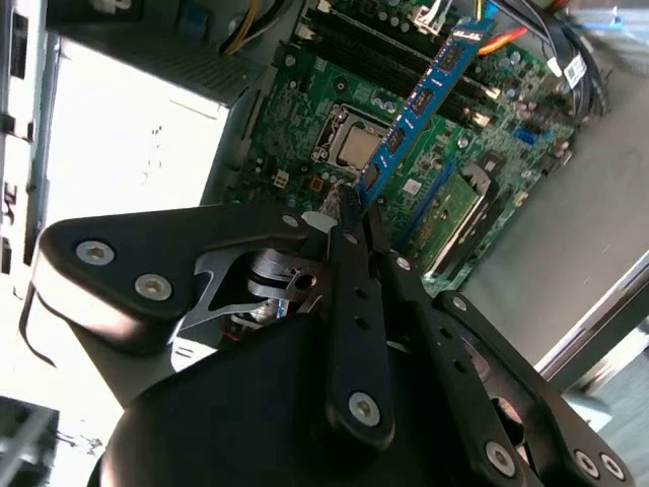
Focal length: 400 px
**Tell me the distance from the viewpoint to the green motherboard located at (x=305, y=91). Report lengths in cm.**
Roughly 31.5 centimeters

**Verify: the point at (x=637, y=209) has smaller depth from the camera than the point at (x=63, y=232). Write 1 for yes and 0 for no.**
0

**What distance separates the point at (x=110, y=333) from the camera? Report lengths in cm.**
Roughly 7.0 centimeters

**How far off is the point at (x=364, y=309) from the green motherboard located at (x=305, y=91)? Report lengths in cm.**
Roughly 26.1 centimeters

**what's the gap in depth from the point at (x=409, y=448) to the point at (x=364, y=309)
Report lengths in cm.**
Roughly 2.1 centimeters

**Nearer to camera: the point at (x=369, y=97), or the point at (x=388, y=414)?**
The point at (x=388, y=414)

